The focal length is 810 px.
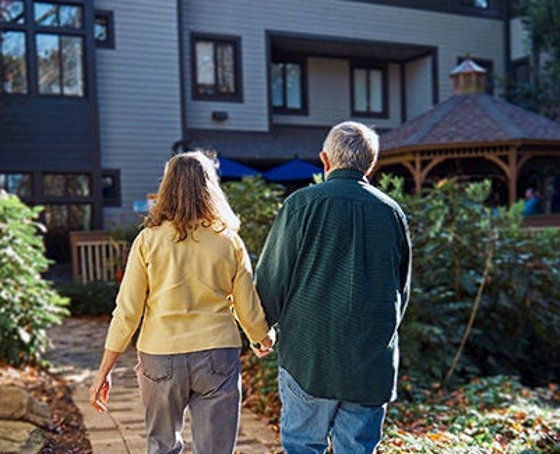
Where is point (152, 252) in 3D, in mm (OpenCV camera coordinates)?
(-488, 98, 3114)

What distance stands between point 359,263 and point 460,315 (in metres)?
3.67

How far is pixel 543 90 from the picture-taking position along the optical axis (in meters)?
17.8

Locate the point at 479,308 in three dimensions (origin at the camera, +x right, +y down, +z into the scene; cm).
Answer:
(166, 67, 672)

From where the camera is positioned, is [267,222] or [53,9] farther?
[53,9]

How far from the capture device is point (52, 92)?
53.7 ft

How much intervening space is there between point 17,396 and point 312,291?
3029mm

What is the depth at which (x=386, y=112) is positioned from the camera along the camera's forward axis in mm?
22267

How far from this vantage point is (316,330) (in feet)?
10.3

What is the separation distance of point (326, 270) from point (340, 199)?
283 millimetres

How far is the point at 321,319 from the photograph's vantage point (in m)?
3.13

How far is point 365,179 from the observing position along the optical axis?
3.31m

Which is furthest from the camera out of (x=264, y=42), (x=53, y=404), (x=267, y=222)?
(x=264, y=42)

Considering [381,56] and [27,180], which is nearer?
[27,180]

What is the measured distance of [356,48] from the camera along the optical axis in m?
21.2

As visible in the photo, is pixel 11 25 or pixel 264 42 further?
pixel 264 42

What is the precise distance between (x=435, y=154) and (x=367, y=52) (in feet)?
26.5

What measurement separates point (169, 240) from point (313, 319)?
63 centimetres

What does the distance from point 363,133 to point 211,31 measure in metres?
16.2

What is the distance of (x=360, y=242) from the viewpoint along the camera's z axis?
10.3 feet

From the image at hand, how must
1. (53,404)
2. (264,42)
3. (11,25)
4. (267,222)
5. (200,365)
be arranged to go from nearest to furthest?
1. (200,365)
2. (53,404)
3. (267,222)
4. (11,25)
5. (264,42)

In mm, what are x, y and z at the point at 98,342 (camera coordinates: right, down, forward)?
(-2231, 1424, 9878)

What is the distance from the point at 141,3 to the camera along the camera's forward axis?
689 inches
